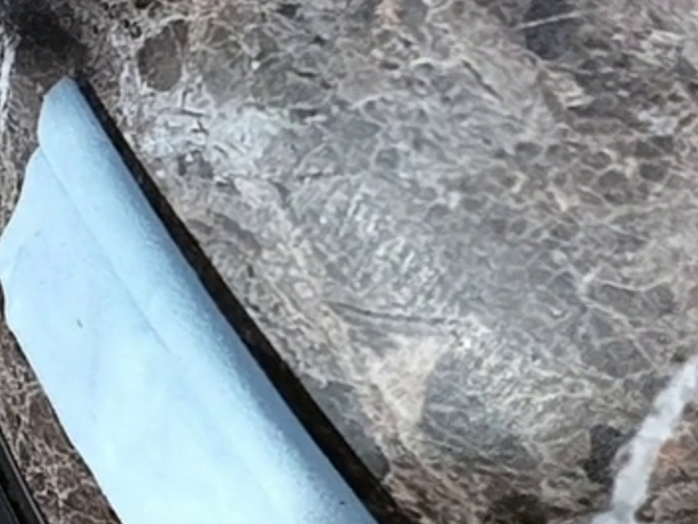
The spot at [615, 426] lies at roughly eighty-six millimetres from the camera.
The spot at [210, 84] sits one hundred twenty-nine millimetres from the camera.
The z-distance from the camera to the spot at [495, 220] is ninety-six millimetres.
